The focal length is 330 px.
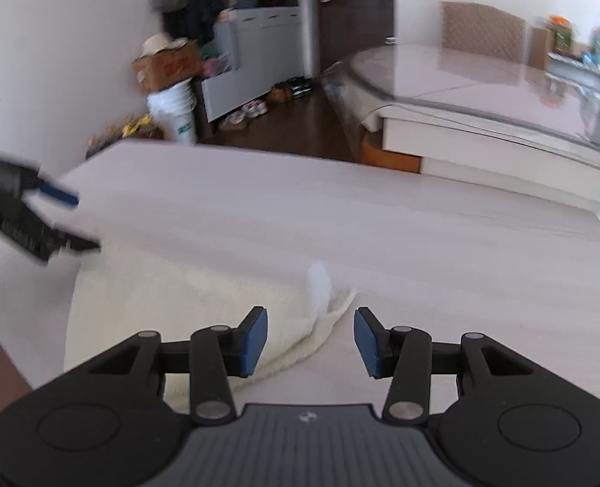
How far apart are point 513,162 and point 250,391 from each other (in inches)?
13.28

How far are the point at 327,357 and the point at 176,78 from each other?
6.987 feet

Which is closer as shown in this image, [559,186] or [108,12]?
[559,186]

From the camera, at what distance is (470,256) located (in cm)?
25.5

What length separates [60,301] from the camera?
24.0 cm

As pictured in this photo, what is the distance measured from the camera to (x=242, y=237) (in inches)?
11.57

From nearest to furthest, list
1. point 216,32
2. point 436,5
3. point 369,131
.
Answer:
point 369,131 → point 436,5 → point 216,32

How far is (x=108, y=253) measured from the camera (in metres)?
0.286

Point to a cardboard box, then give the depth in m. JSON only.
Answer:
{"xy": [167, 68], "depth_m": 1.717}

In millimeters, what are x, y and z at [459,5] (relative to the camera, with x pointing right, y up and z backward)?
(726, 1098, -1076)

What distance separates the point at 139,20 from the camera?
5.281 ft

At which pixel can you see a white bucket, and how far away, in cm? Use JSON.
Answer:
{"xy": [178, 114], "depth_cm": 192.8}

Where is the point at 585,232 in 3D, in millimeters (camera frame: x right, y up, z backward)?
(319, 11, -262)

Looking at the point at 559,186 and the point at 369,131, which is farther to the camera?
the point at 369,131

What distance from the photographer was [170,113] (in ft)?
6.199

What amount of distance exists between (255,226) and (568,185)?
0.351m

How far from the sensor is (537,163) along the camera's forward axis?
0.280m

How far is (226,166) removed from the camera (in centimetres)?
41.2

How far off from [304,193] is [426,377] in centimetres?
29.5
